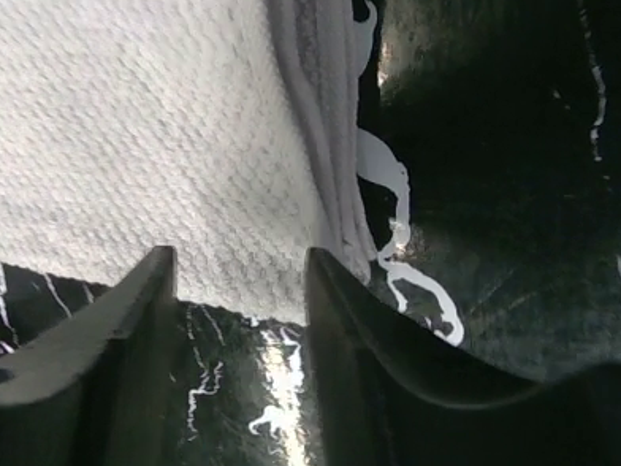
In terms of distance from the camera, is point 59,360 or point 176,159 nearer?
point 59,360

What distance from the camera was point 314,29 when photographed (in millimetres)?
132

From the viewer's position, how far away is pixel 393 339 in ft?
0.30

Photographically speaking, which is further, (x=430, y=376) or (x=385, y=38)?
(x=385, y=38)

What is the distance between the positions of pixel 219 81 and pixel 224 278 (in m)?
0.06

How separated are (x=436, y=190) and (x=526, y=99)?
0.03 metres

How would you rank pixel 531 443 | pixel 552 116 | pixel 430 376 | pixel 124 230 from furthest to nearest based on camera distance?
pixel 124 230, pixel 552 116, pixel 430 376, pixel 531 443

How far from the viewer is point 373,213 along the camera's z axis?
0.530 feet

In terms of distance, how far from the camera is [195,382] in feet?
0.75

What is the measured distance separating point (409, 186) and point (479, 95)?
0.03 metres

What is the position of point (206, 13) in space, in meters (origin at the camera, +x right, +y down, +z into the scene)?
(-0.022, -0.048, 0.130)

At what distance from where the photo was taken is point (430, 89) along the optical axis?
0.14 m

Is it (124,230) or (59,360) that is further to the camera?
(124,230)

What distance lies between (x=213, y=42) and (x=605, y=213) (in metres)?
0.09

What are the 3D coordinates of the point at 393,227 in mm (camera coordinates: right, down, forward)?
(21, -2, 161)

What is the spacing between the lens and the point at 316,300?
0.13m

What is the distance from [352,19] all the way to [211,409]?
153 millimetres

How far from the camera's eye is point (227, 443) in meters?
0.23

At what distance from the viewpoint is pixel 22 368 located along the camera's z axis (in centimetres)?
7.7

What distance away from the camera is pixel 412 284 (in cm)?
16.6

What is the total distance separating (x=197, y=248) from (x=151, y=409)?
6.6 centimetres

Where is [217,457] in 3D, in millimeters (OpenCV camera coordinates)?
(-36, 86, 242)

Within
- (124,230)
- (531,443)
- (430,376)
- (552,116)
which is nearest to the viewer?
(531,443)
